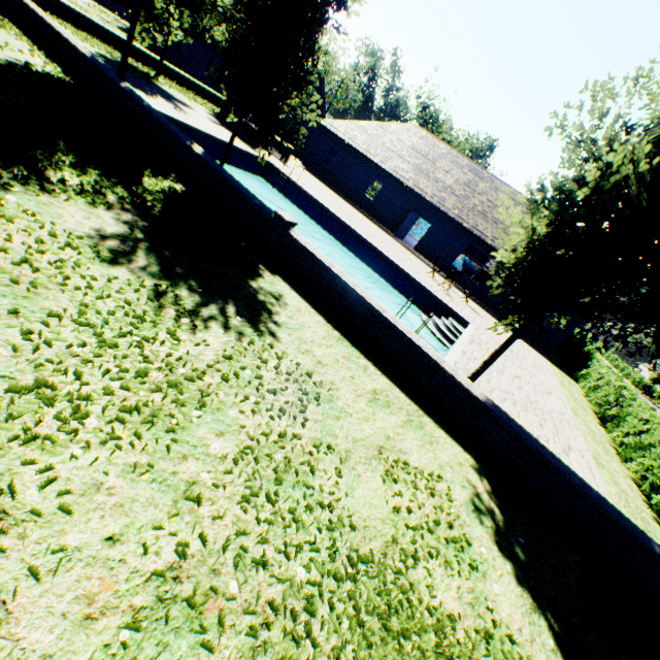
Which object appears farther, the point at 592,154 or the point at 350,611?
the point at 592,154

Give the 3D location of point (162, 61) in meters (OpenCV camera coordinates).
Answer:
(-9.85, -15.80, 19.41)

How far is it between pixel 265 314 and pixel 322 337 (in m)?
1.18

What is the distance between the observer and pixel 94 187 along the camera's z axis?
18.8 ft

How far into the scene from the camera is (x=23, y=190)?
465 centimetres

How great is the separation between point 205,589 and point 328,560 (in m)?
1.13

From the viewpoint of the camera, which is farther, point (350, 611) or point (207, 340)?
point (207, 340)

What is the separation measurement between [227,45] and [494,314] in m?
22.0

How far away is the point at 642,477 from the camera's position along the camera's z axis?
1073 cm

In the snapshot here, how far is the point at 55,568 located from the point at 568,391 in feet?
65.6

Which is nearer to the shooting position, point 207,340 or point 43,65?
point 207,340

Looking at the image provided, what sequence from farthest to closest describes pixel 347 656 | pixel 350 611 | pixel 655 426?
pixel 655 426 > pixel 350 611 > pixel 347 656

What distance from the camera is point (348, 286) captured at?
711 centimetres

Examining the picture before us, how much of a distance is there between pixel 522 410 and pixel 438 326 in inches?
228

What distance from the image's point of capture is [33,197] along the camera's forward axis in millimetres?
4652

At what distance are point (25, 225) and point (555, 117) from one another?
865 cm

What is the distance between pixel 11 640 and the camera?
1737 millimetres

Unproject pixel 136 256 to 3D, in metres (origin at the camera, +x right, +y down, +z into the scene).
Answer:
(-2.90, -1.11, 4.95)

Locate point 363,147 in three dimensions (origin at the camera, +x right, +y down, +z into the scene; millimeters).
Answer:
(2709, -14711, 26672)

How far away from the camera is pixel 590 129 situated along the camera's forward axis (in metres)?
5.67

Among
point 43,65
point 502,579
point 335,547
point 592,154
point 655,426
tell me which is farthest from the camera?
point 655,426

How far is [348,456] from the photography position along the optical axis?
4203 mm

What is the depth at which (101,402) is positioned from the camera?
9.57 feet
